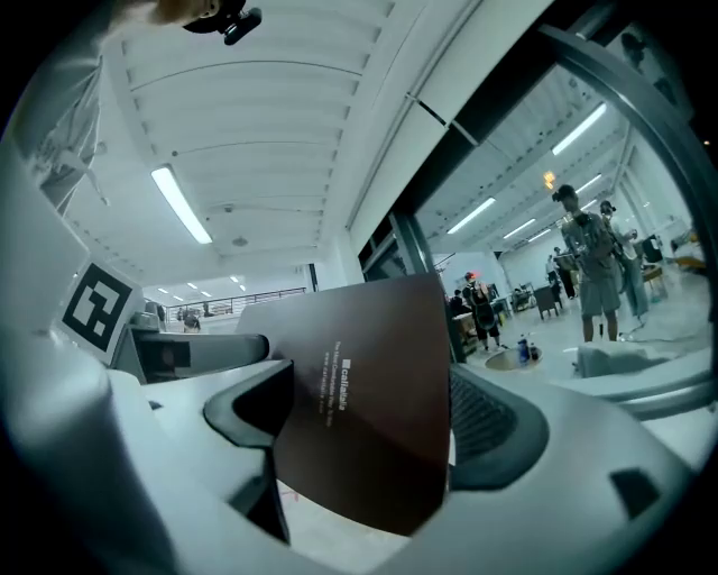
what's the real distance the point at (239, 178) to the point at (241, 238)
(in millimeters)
roughly 700 millimeters
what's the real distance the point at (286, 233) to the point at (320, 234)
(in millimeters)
roughly 543 millimeters
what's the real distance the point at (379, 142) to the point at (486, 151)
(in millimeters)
roughly 1667 millimeters
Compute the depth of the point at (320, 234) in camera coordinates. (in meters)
It's about 2.669 meters away.
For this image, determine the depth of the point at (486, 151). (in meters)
About 1.595 meters from the camera.
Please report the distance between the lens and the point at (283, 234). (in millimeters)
Around 2440 millimeters.
